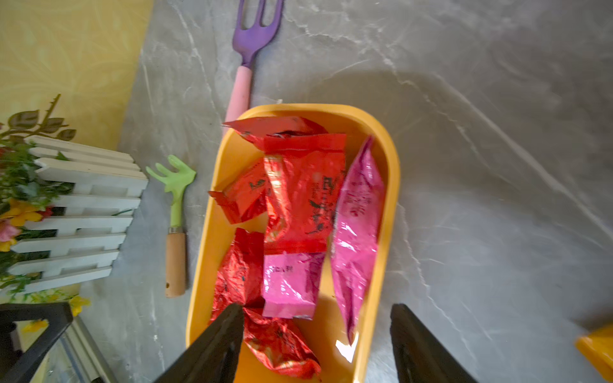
**Question:** Seen from the camera, does reaching the pink sachet at [362, 190] from its right put the hand between the red sachet at [241, 200] and the pink sachet at [362, 190]?
**Answer:** No.

**Question:** Suppose I flip the picture like a mirror. Where does the pink sachet at [362, 190] land relative to the red sachet at [241, 200]: left or right?
**Answer:** Left.

